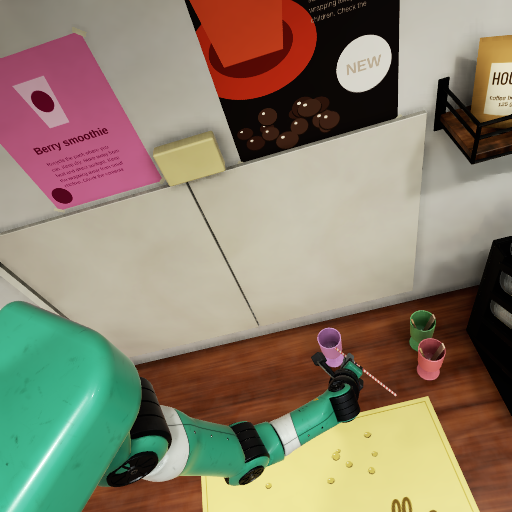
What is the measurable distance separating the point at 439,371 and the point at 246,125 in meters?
0.86

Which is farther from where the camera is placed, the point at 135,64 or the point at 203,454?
the point at 135,64

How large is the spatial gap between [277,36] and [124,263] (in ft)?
2.03

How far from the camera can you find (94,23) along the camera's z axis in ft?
1.94

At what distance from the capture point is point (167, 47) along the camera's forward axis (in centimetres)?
62.6

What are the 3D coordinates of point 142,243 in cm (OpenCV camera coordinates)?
(-26.7, -2.9, 92.8)

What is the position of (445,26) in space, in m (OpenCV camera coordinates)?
(0.312, -0.378, 0.650)

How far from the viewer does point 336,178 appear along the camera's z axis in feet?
2.78

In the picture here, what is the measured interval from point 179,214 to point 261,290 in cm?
36.3

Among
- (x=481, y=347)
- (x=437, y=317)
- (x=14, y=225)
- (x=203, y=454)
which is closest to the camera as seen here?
(x=203, y=454)

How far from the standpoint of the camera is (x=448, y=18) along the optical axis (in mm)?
641

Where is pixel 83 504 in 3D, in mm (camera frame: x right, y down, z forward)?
(-142, 205, 326)

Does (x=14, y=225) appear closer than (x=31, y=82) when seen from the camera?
No

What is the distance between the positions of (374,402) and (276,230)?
0.57m

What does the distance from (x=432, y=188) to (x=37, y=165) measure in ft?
2.77

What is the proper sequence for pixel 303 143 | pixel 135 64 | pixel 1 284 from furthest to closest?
pixel 1 284
pixel 303 143
pixel 135 64

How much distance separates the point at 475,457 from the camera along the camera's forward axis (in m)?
0.97

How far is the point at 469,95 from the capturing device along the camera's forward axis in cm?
74.9

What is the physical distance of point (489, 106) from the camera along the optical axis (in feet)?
2.23

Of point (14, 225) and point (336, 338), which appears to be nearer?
point (14, 225)

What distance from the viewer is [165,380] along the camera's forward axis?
1.31 m

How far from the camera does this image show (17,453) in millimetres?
297

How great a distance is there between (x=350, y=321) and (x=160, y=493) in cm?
74.8
